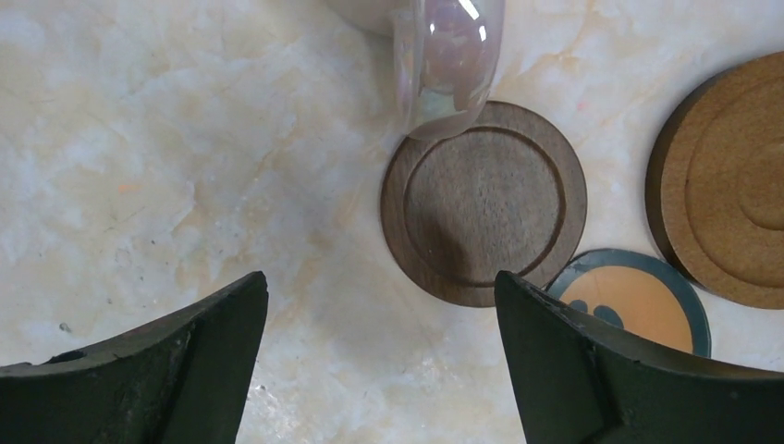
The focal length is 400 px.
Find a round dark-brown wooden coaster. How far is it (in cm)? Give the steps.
Position in the image: (483, 203)
Endpoints: (389, 249), (579, 166)
Apparent size = √((579 − 389)² + (249 − 166)²) = 207 px
Real size ≈ 9.0 cm
Distance from the camera = focal length × real size / apparent size = 400 × 9.0 / 207 = 17.4 cm
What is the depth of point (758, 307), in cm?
17.5
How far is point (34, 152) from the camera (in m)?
0.177
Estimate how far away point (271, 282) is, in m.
0.184
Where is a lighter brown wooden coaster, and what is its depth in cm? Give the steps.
Position in the image: (730, 185)
Endpoints: (715, 80), (715, 293)
Apparent size = 293 − 80 = 213 px
Real size ≈ 9.0 cm
Distance from the camera = focal length × real size / apparent size = 400 × 9.0 / 213 = 16.9 cm
